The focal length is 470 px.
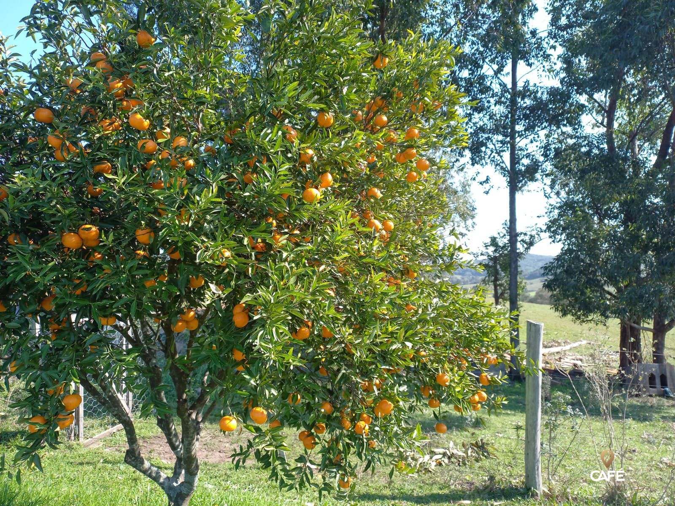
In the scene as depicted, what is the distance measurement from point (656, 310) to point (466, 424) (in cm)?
512

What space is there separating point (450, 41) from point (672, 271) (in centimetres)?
672

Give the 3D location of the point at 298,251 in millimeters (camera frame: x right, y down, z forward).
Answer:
(-159, -8, 1930)

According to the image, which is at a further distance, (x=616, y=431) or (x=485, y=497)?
(x=616, y=431)

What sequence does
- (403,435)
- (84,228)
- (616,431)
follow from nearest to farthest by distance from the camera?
(84,228), (403,435), (616,431)

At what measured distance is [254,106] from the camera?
2.13 m

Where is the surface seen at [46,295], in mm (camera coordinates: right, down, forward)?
(-1327, 193, 2131)

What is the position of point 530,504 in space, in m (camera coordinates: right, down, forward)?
(1.93, 2.51, 4.67)

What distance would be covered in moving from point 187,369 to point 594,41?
12.1 m

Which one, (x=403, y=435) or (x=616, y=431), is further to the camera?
(x=616, y=431)

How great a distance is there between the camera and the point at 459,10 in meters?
10.6

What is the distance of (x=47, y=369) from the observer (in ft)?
6.20

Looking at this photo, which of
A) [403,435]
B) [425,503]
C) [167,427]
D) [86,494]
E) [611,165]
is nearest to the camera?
[403,435]

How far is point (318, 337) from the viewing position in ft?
7.05

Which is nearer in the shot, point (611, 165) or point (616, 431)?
point (616, 431)

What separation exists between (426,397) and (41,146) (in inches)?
95.5

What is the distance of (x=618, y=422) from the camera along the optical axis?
8.62 m

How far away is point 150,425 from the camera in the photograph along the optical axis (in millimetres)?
7172

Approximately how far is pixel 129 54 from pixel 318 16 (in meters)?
1.21

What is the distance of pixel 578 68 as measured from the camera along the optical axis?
1246cm

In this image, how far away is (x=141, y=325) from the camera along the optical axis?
108 inches

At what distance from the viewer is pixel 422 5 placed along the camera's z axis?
7289 mm

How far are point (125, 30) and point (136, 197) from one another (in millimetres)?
775
